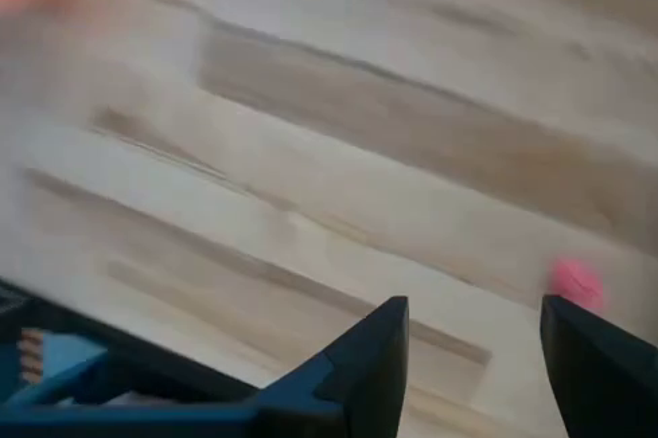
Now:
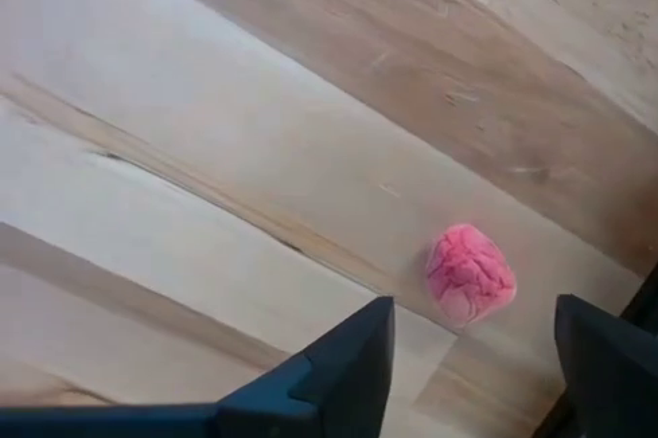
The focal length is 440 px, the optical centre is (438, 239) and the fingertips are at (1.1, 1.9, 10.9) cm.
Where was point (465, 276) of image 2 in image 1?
[569, 290]
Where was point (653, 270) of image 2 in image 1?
out of view
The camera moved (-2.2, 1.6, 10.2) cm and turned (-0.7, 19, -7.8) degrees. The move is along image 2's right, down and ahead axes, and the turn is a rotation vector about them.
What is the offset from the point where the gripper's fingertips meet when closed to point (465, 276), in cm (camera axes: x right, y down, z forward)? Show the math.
Same point in image 1: (569, 290)
Lens distortion: small
Without the rotation = (569, 290) rotated by (0.7, -19, 7.8) degrees = (412, 290)
Shift in x = 412 - 465 = -53 px
Pixels from centre = 412 - 438 = -26 px
Depth = (focal length × move right - pixels from centre × move ahead) / shift = (440 × (-2.2) - (-26) × 10.2) / (-53) = (-968 - (-265.2)) / (-53) = -702.8 / (-53) = 13.3 cm
Right of the camera = (x - centre x) × depth / focal length = (465 - 438) × 13.3 / 440 = 0.8 cm
Down from the camera = (y - centre y) × depth / focal length = (276 - 239) × 13.3 / 440 = 1.1 cm
From the fingertips = (right, down, depth) - fingertips = (0.8, 1.1, 13.3) - (1.1, 1.9, 10.9) = (-0.3, -0.8, 2.4) cm
Between the fingers? no
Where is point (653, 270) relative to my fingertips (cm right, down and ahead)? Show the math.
Same point in image 1: out of view, so can't triangulate
Estimated depth ≈ 16.3 cm
Right of the camera = (x - centre x) × depth / focal length = (653 - 438) × 16.3 / 440 = 8.0 cm
Down from the camera = (y - centre y) × depth / focal length = (270 - 239) × 16.3 / 440 = 1.1 cm
From the fingertips = (right, down, depth) - fingertips = (8.0, 1.1, 16.3) - (1.1, 1.9, 10.9) = (6.9, -0.8, 5.4) cm
Between the fingers? no
